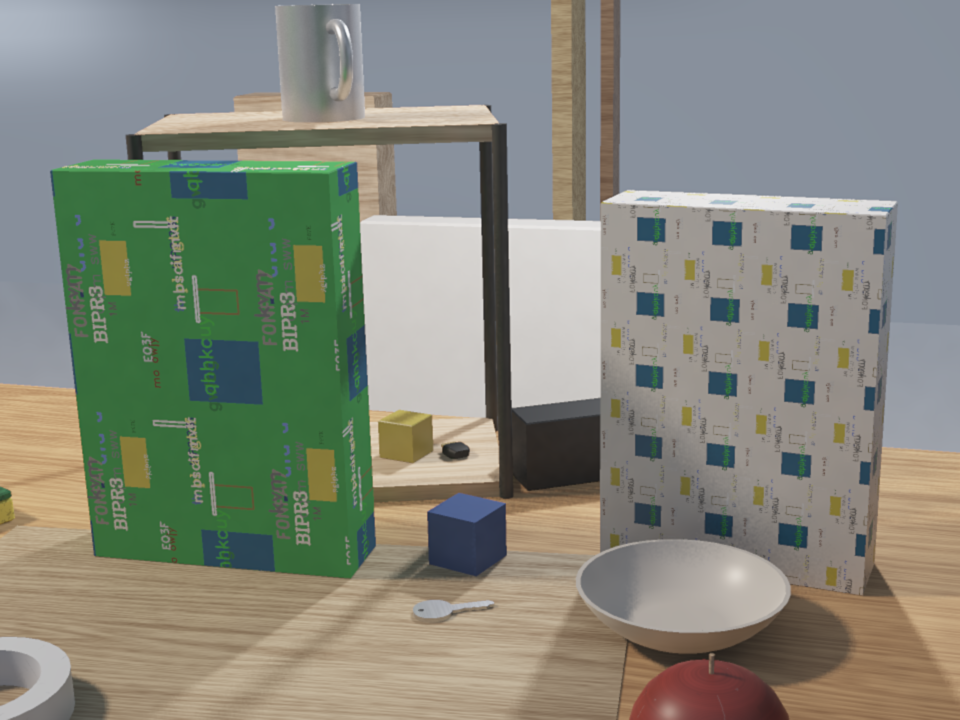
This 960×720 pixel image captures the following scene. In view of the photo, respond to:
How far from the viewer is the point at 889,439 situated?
379.5 centimetres

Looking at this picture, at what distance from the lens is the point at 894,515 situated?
3.338ft

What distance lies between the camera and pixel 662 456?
3.015 feet

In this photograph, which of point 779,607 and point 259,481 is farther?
point 259,481

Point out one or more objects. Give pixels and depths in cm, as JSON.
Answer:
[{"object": "cube", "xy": [467, 534], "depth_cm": 92.2}, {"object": "bowl", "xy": [683, 593], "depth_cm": 88.0}]

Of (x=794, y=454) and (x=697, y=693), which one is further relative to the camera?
(x=794, y=454)

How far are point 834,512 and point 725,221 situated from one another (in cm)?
21.1

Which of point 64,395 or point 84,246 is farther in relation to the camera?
point 64,395

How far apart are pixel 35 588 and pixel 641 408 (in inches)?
17.71

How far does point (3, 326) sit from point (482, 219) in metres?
4.641

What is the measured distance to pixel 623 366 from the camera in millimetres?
913

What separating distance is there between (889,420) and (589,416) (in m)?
3.104

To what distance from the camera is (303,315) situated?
0.880m

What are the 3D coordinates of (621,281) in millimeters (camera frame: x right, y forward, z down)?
(98, 897, -54)

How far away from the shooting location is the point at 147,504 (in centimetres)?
95.1

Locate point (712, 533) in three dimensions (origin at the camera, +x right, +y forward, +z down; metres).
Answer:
(0.165, 0.919, 0.123)

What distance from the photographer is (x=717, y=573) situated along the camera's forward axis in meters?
0.882

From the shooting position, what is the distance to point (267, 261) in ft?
2.872
